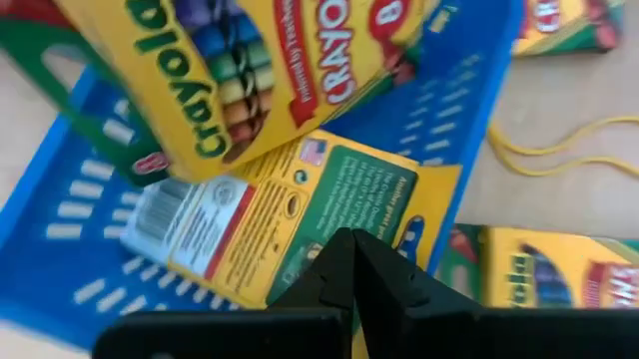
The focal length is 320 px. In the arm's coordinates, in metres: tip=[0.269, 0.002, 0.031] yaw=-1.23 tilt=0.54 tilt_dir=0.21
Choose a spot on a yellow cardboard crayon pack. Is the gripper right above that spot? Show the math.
Yellow cardboard crayon pack: at (551, 269)
Where the gripper would land: (339, 240)
Error right in the picture: about 0.087 m
Error up in the picture: about -0.013 m
Picture right, in the arm's axes = (cos(yaw), sin(yaw)) = (cos(-1.23), sin(-1.23)) = (0.334, -0.942)
Picture up, in the arm's axes = (-sin(yaw), cos(yaw)) = (0.942, 0.334)
Move = error right * picture right + error up * picture up = 0.087 * (0.334, -0.942) + (-0.013) * (0.942, 0.334) = (0.017, -0.086) m
New position = tip + move = (0.269, 0.002) + (0.017, -0.086) = (0.286, -0.084) m
Length of the move = sqrt(0.017^2 + (-0.086)^2) = 0.088 m
Lined up (within 0.02 m)? 0.088 >= 0.02, so no
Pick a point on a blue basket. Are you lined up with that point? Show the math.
Blue basket: at (422, 119)
Where the gripper would land: (339, 240)
Error right in the picture: about 0.028 m
Error up in the picture: about 0.044 m
Picture right, in the arm's axes = (cos(yaw), sin(yaw)) = (cos(-1.23), sin(-1.23)) = (0.334, -0.942)
Picture up, in the arm's axes = (-sin(yaw), cos(yaw)) = (0.942, 0.334)
Move = error right * picture right + error up * picture up = 0.028 * (0.334, -0.942) + 0.044 * (0.942, 0.334) = (0.051, -0.012) m
New position = tip + move = (0.269, 0.002) + (0.051, -0.012) = (0.320, -0.010) m
Length of the move = sqrt(0.051^2 + (-0.012)^2) = 0.052 m
Lined up (within 0.02 m)? 0.052 >= 0.02, so no
